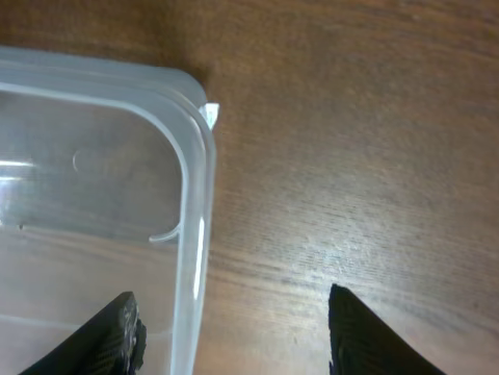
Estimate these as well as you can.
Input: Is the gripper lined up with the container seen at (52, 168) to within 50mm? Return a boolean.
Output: False
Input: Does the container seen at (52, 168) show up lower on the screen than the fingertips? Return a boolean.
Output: False.
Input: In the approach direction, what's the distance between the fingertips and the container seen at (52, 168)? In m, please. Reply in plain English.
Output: The forward offset of the container seen at (52, 168) from the gripper's fingertips along the gripper's pointing direction is 0.120m.
